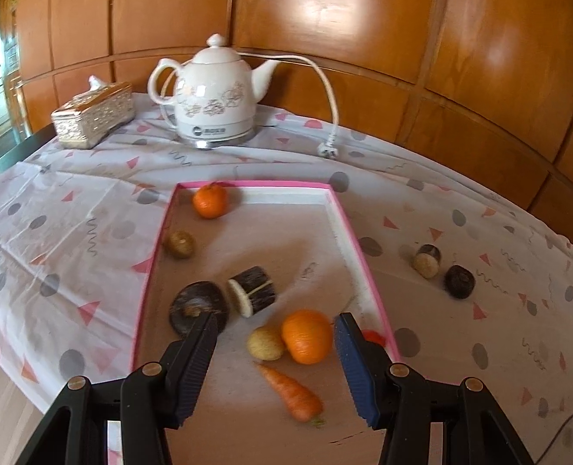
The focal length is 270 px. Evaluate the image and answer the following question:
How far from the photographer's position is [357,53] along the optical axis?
0.403 meters

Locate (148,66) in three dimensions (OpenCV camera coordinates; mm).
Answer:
(-341, -430, 515)

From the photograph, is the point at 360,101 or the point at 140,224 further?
the point at 360,101

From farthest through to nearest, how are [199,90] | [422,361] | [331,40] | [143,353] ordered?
[331,40] > [199,90] > [422,361] > [143,353]

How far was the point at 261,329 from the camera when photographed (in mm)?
183

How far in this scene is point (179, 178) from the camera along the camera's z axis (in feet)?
1.121

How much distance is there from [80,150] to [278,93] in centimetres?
42.1

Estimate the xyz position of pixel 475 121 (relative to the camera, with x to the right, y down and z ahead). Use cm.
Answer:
(37.7, -22.7, 40.0)

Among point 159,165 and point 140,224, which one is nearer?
point 140,224

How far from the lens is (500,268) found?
324 mm

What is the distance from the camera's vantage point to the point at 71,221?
0.267 metres

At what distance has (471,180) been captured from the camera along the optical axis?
0.467m

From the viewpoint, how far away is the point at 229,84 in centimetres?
37.1

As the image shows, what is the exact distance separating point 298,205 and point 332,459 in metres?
0.274

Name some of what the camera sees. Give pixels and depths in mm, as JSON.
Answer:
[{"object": "pink-rimmed tray", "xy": [368, 275], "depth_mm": 226}, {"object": "carrot", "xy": [292, 392], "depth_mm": 157}]

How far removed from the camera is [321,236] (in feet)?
0.967

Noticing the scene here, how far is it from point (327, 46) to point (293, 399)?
53.4 centimetres

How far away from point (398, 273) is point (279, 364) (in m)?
0.168
